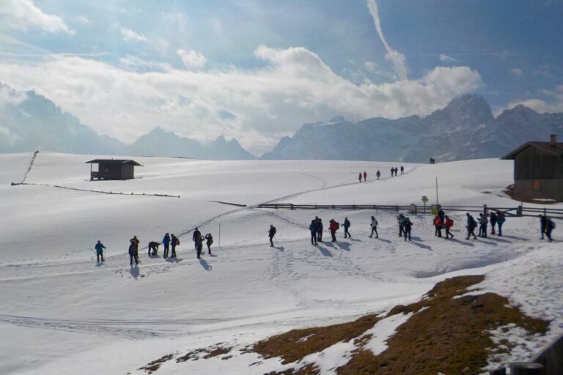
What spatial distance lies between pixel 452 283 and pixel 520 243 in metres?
14.7

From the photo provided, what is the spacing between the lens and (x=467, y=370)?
6812 millimetres

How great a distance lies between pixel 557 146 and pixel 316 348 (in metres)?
41.1

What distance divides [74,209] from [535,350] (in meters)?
38.8

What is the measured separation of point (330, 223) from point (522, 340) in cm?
1978

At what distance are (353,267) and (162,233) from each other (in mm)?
15853

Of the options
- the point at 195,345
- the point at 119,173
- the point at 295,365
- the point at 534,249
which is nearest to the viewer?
the point at 295,365

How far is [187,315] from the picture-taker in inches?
682

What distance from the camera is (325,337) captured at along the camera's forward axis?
11.1 meters

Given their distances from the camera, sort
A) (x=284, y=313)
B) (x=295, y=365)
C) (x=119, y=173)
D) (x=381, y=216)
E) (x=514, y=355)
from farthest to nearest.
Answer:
(x=119, y=173)
(x=381, y=216)
(x=284, y=313)
(x=295, y=365)
(x=514, y=355)

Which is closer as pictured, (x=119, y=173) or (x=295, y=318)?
(x=295, y=318)

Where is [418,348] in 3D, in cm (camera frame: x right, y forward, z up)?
(246, 793, -289)

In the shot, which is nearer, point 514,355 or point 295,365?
point 514,355

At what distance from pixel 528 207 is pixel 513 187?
13.9 metres

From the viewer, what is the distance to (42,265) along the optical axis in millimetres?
24031

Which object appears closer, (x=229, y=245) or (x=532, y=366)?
(x=532, y=366)

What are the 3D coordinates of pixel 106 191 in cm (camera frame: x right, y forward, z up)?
(-2190, 5541, -50)

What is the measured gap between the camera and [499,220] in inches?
1040

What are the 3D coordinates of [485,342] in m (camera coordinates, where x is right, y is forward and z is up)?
(3.45, 7.47, -2.62)

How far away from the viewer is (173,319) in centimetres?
1695

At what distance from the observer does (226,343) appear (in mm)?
12945

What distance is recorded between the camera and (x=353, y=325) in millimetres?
11227

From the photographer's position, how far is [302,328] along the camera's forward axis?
44.4 feet
